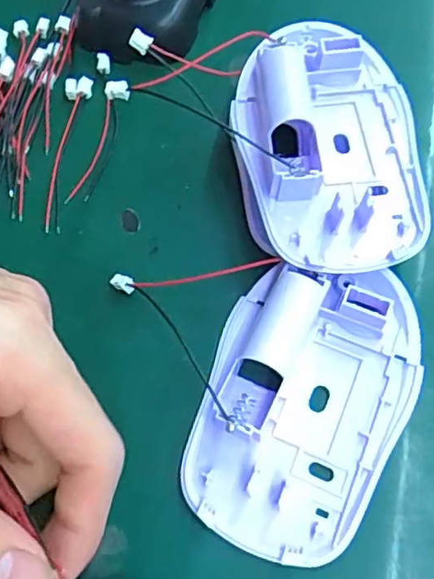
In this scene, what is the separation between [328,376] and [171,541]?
69 mm

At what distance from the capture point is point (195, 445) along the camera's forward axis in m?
0.186

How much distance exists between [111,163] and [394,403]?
0.136m

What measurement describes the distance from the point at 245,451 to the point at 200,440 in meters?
0.014

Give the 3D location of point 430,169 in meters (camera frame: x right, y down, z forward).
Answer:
(0.081, -0.045, 0.223)

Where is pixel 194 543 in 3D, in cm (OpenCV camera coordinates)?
(-0.7, 7.5, 17.9)

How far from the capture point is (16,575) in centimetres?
14.6

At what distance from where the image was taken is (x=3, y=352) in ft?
0.458

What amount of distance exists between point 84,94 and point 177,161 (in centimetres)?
5.2

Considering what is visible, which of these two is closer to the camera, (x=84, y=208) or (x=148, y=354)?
(x=148, y=354)

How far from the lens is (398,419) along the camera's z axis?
0.186m

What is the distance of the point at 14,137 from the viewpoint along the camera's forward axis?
0.769ft

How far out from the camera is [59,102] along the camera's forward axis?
0.800ft

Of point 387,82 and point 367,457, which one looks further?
point 387,82

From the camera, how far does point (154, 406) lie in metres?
0.192

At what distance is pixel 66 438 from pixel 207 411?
0.164 ft

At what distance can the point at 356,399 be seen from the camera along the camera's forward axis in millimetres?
188

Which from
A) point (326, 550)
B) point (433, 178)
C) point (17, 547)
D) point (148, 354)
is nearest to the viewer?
point (17, 547)

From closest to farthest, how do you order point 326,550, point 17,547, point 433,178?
point 17,547, point 326,550, point 433,178

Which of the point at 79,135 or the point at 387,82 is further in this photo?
the point at 79,135

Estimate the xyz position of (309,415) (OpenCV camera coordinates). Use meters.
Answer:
(0.029, 0.039, 0.188)

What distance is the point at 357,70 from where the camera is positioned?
0.210 metres
